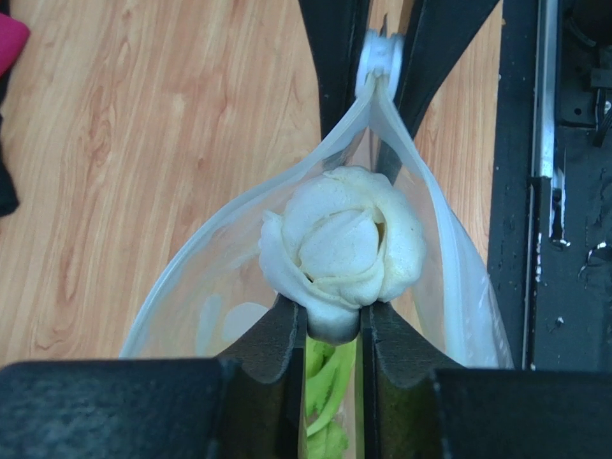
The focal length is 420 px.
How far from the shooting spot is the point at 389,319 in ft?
0.325

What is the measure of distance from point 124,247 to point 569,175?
0.393 metres

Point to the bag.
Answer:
(203, 287)

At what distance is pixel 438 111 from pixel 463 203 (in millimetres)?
87

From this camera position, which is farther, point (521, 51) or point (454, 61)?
point (521, 51)

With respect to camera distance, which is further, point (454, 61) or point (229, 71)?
point (229, 71)

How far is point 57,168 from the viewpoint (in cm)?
40.8

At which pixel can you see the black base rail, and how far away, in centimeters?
[596,240], 31.9 centimeters

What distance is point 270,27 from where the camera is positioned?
0.406 metres

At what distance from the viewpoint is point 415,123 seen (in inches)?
4.23

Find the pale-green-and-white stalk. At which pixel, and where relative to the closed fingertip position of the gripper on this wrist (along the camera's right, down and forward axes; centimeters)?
(342, 240), offset (-0.2, -1.8, -4.4)

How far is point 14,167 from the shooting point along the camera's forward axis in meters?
0.415

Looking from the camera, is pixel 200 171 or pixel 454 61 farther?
pixel 200 171

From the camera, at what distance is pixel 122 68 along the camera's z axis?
42.0 cm

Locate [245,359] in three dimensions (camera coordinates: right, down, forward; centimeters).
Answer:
(-1.1, 2.4, 7.6)

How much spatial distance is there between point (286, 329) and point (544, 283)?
30.0cm

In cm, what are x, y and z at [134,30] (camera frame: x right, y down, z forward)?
(-17.1, -19.9, 42.7)

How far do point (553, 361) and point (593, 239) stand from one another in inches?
4.14

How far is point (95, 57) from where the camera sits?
427 mm

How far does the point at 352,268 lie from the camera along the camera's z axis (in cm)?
10.4
